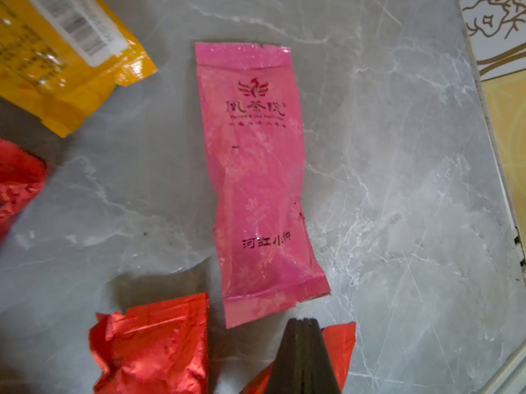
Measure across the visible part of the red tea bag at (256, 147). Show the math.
Actual span ≈ 13.4 cm
Opposite edges: (242, 43), (278, 311)
Apparent span = sqrt((278 - 242)^2 + (311 - 43)^2) = 270 px
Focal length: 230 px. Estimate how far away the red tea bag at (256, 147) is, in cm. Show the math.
Depth = focal length * actual span / apparent span = 230 * 13.4 / 270 = 11.4 cm
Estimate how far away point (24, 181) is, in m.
0.10
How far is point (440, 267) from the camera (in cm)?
20.9
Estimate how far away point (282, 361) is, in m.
0.07
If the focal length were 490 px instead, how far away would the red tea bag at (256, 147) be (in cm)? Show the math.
Depth = focal length * actual span / apparent span = 490 * 13.4 / 270 = 24.3 cm
